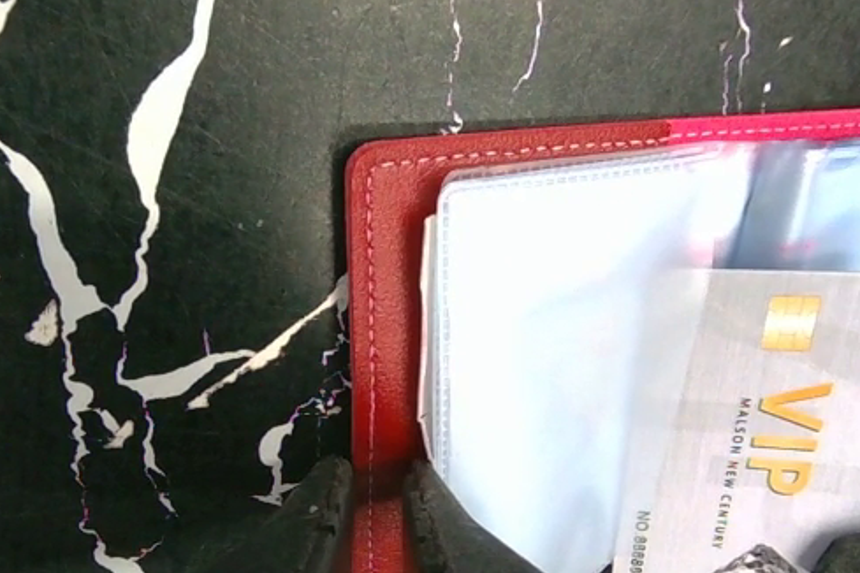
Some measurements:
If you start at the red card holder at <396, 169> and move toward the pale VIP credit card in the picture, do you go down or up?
Down.
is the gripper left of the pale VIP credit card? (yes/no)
Yes.
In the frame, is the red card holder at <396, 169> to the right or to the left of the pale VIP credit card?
Left.
